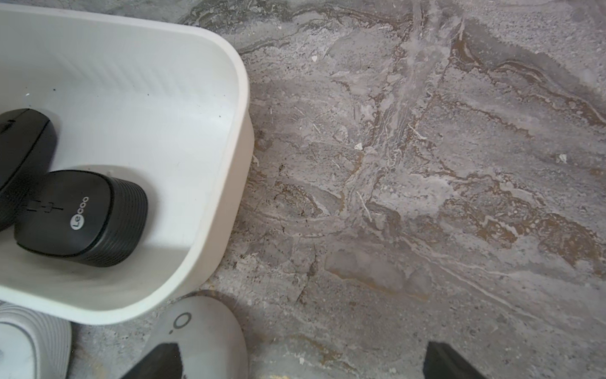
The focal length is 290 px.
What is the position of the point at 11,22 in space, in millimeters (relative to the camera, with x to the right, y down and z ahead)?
(-215, -115, 213)

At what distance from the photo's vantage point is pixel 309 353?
7.10 inches

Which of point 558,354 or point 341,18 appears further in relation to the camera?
point 341,18

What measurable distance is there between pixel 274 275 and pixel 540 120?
22.5 centimetres

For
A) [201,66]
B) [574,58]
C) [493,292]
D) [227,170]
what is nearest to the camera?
[227,170]

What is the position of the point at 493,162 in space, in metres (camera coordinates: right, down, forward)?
(0.139, -0.018, 0.208)

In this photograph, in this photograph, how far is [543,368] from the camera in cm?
16.7

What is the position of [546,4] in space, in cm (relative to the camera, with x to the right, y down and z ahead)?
(20.9, -14.7, 24.6)

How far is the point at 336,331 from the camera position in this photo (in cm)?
18.3

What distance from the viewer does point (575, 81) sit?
8.73 inches

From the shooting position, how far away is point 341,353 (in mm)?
179

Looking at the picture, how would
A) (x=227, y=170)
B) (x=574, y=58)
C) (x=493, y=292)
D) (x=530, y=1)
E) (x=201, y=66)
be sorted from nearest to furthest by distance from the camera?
(x=227, y=170)
(x=493, y=292)
(x=201, y=66)
(x=574, y=58)
(x=530, y=1)

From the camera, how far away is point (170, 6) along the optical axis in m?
0.284

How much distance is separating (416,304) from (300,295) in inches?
3.00

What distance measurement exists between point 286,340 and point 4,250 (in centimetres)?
21.5

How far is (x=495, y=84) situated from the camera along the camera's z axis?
22.7 cm

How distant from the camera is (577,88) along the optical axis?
22.0cm

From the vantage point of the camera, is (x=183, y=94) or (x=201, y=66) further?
(x=183, y=94)

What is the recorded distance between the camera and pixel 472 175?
20.6cm

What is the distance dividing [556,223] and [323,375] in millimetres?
181

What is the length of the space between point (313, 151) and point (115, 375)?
196 millimetres

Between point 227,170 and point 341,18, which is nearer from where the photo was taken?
point 227,170

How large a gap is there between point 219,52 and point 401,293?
0.616 ft
